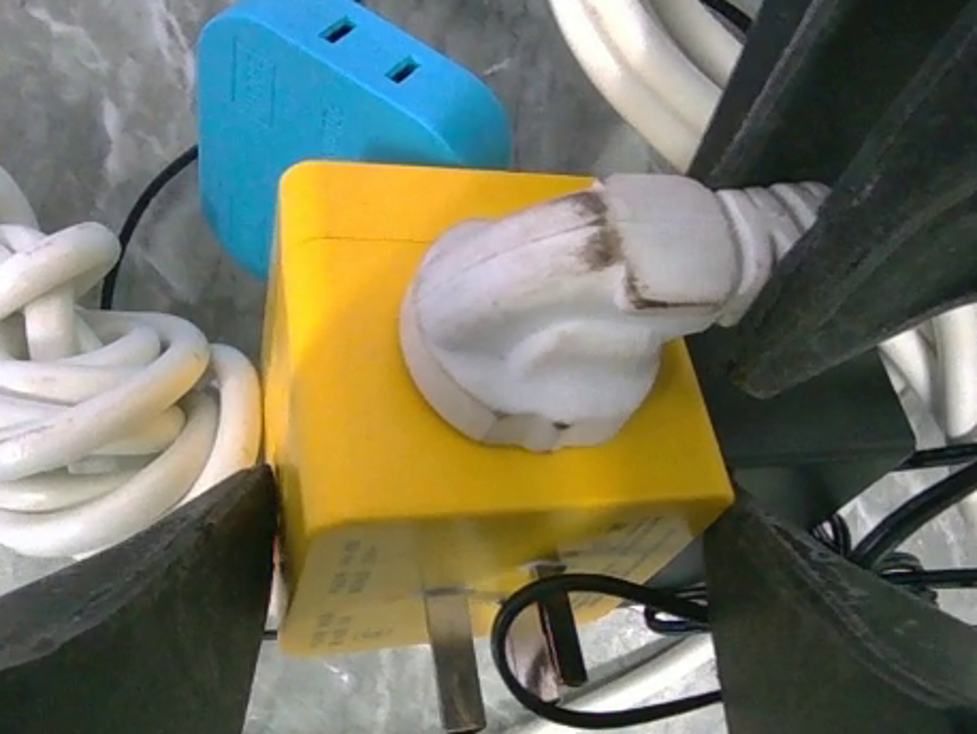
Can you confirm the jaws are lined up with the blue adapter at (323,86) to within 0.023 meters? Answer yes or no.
no
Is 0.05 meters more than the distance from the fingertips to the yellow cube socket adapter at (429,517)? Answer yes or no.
yes
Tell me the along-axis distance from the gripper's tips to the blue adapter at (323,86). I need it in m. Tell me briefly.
About 0.047 meters.
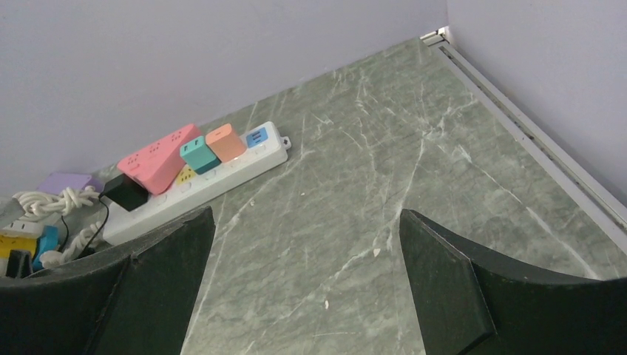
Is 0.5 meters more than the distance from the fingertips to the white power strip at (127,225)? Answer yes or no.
yes
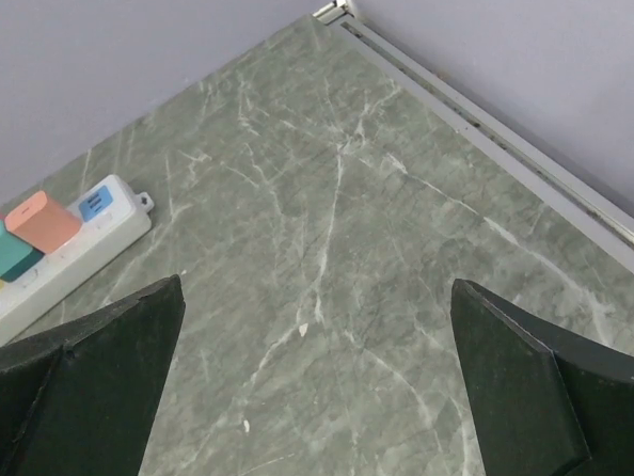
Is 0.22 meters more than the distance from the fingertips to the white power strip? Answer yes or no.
no
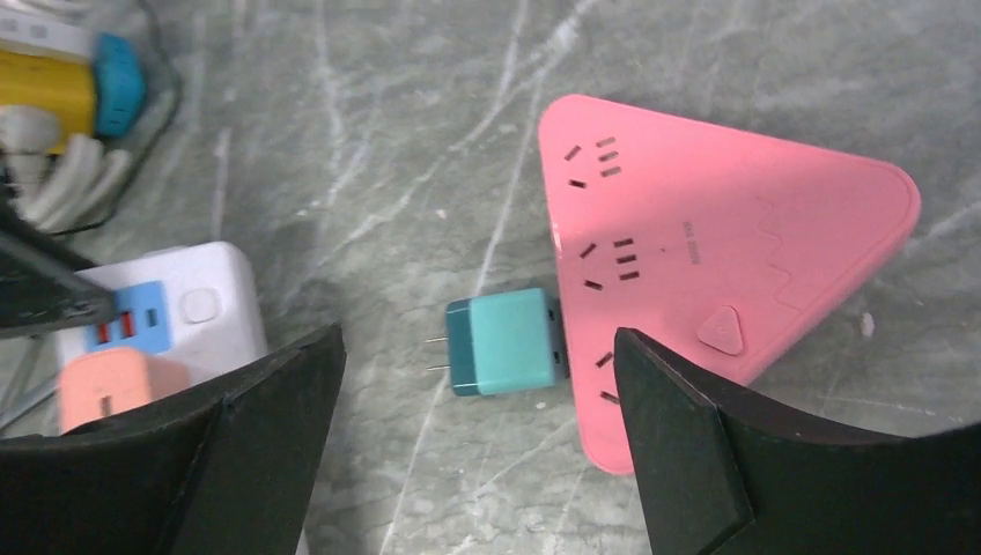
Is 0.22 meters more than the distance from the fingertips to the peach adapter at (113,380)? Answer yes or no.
yes
